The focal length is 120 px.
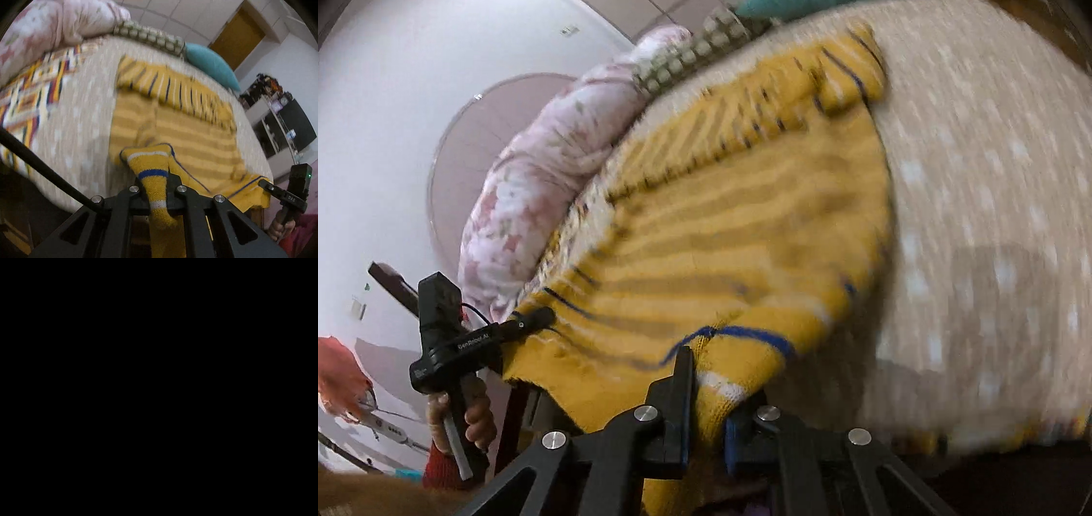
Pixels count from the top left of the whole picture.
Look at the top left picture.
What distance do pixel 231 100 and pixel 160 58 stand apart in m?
0.443

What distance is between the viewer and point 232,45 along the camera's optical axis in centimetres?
193.2

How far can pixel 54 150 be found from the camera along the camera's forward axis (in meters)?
0.124

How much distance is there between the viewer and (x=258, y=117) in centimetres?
137.4

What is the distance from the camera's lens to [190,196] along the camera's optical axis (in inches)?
2.78

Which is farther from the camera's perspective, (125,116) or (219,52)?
(219,52)

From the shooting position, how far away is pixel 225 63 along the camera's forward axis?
0.591 m

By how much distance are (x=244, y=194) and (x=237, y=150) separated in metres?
0.168

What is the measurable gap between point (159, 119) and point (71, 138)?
0.163 meters

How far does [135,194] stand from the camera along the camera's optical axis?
75mm

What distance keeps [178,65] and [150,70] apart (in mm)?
300

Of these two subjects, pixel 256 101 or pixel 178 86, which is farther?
pixel 256 101

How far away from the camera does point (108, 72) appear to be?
28.4cm

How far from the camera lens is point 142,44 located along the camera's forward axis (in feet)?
1.733

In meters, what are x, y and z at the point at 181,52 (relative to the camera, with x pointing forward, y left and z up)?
(0.553, -0.129, 0.439)

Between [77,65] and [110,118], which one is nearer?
[110,118]

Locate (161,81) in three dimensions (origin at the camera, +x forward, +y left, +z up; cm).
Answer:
(29.3, -0.8, 13.3)
